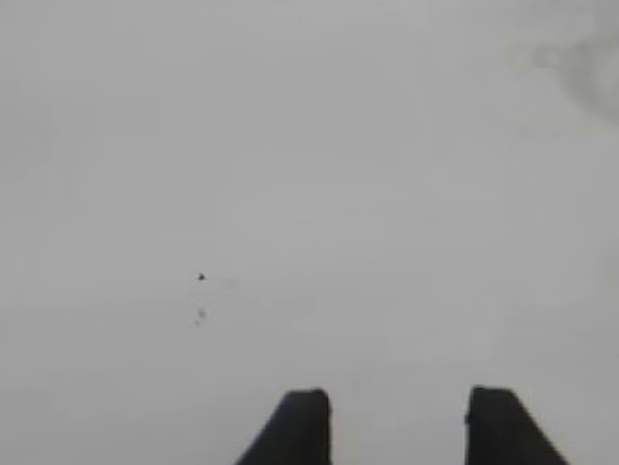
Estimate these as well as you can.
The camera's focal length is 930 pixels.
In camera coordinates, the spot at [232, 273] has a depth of 0.430 metres.
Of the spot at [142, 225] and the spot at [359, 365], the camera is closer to the spot at [359, 365].
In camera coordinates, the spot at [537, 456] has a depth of 0.099 metres.
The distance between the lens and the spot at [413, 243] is 0.423 metres.
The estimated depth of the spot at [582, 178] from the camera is 0.430 metres.
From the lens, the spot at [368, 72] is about 0.487 metres away.
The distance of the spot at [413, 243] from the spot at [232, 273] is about 0.084 metres.
